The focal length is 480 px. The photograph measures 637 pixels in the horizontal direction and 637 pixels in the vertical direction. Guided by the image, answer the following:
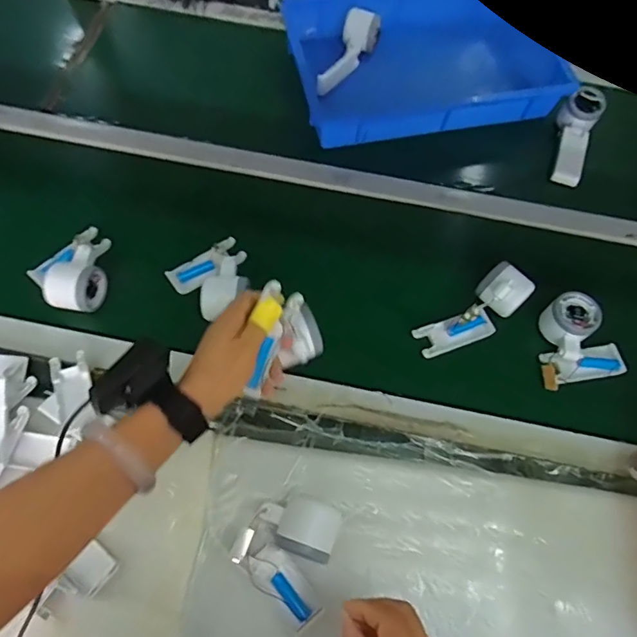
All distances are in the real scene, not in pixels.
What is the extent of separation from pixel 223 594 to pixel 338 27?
880 millimetres

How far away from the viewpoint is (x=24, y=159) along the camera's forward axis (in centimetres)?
73.4

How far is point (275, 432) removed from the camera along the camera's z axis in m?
0.570

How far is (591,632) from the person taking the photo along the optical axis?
1.644 feet

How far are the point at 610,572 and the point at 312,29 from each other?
0.896 metres

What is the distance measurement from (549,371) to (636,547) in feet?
0.685

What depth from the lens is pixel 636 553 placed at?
20.77 inches

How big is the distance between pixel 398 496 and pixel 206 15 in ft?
2.949

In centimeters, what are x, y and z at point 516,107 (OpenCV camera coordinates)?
(31.9, -34.1, 78.2)

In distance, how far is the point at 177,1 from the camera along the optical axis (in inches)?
35.68

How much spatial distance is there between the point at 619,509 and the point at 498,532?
5.63 inches

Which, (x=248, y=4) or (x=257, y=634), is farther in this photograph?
(x=248, y=4)

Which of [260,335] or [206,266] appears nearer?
[260,335]

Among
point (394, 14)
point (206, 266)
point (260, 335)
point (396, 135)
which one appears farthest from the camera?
point (394, 14)

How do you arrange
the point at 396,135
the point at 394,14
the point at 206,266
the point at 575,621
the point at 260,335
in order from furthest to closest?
the point at 394,14
the point at 396,135
the point at 206,266
the point at 575,621
the point at 260,335

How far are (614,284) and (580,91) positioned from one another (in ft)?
1.369

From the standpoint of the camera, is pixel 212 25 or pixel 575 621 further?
pixel 212 25

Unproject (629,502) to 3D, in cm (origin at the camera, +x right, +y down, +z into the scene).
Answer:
(35.7, 21.1, 55.5)

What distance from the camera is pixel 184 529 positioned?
52.0 cm

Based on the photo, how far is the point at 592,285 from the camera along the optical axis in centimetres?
103.1

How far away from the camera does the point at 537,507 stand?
0.547m

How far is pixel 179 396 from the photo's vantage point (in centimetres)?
38.9

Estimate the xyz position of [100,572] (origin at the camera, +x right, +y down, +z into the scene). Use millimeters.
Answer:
(-217, 253, 481)
